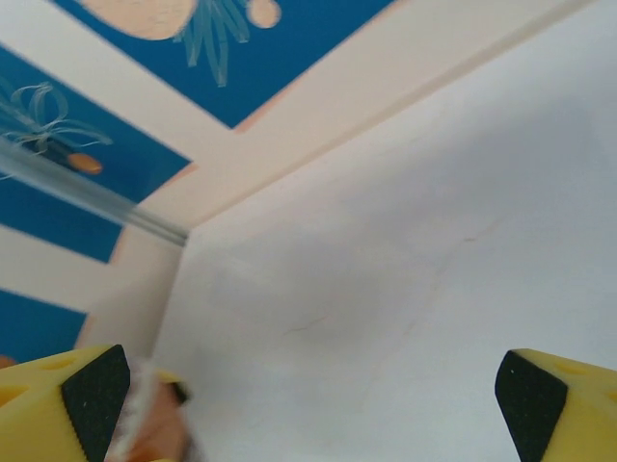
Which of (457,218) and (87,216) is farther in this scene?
(87,216)

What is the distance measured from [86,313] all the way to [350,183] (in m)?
0.59

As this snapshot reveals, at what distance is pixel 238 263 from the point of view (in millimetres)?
664

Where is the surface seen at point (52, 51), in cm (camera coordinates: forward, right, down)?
(51.5, -34.9, -24.7)

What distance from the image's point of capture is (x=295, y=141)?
61.0 cm

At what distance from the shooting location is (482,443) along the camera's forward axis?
279 mm

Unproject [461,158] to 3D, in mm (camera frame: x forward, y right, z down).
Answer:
(411, 169, -79)

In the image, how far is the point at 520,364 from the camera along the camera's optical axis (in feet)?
0.28

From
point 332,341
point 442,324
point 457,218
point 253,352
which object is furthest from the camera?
point 253,352

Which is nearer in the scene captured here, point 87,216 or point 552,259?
point 552,259

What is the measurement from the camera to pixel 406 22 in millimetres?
424

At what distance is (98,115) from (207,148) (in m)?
0.18

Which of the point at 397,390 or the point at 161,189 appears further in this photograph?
the point at 161,189

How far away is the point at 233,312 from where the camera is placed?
607mm

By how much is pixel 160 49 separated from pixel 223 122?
0.445ft

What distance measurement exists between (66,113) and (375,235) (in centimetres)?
54.4

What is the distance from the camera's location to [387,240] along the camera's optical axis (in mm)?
437

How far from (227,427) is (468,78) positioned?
53.8 centimetres

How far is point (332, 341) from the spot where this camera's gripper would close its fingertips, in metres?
0.35

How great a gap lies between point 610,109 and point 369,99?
10.87 inches

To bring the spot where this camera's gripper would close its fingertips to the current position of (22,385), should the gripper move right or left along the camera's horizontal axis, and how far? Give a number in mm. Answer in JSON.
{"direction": "left", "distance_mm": 55}

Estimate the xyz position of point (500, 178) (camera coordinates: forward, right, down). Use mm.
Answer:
(366, 189, -51)

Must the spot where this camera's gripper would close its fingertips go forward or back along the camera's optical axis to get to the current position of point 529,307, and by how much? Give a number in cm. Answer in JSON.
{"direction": "forward", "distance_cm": 20.3}

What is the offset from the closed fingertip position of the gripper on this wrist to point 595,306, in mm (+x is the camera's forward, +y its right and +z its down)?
(172, 204, 20)

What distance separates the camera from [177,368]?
656mm

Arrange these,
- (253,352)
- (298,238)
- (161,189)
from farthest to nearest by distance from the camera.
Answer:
(161,189) > (298,238) > (253,352)

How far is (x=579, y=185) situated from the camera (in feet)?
1.02
